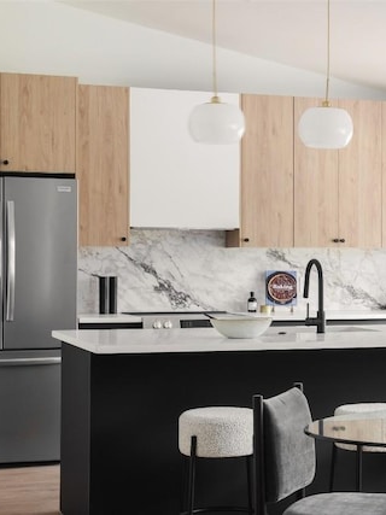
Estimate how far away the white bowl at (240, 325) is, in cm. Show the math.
Endpoints: (209, 321), (272, 321)
Physical size ≈ 28.4 cm
Size in the image = 272 - 209 = 63 px
Focal length ≈ 1030 px
Distance from the camera = focal length * physical size / size in the image = 1030 * 28.4 / 63 = 464.3 cm
